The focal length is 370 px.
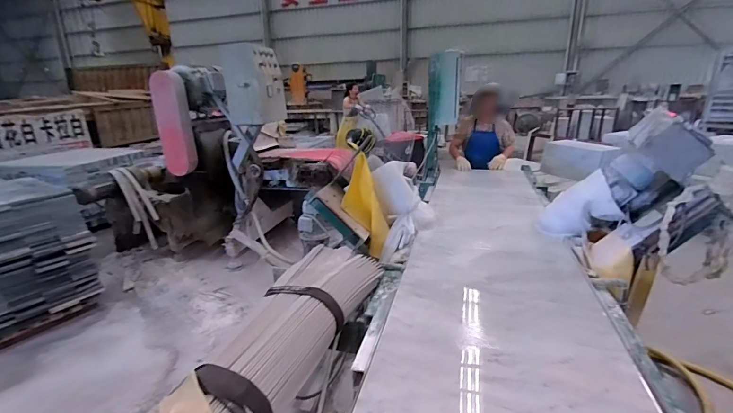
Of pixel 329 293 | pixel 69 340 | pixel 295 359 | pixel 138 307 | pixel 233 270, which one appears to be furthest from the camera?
pixel 233 270

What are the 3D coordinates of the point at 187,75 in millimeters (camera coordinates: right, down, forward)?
(-1136, -833, 2337)

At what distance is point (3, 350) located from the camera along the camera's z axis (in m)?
1.878

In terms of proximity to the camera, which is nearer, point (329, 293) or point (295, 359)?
point (295, 359)

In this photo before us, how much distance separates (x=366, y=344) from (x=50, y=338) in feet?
6.800

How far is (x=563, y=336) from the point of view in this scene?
975 mm

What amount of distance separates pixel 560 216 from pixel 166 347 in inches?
85.49

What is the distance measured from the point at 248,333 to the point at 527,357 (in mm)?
774

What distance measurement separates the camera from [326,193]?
1.655 metres

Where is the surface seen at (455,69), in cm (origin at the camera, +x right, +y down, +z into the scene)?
(57.6, -89.0, 239.3)

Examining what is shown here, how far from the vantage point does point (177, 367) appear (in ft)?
6.571

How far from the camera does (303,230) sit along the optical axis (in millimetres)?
2466

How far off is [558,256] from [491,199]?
1034mm

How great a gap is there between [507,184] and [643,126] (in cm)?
125.2

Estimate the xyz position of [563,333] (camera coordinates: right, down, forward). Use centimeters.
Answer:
(53.0, 34.0, 99.0)

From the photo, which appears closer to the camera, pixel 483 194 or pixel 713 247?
pixel 713 247

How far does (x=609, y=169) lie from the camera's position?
57.39 inches

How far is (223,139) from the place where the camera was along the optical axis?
2726 millimetres

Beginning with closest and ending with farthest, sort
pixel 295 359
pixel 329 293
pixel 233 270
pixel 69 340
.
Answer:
pixel 295 359 → pixel 329 293 → pixel 69 340 → pixel 233 270

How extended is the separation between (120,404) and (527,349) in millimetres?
1863

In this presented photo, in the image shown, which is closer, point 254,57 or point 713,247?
point 713,247

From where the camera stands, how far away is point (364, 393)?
0.820 m

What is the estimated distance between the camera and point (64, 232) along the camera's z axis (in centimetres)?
202.2
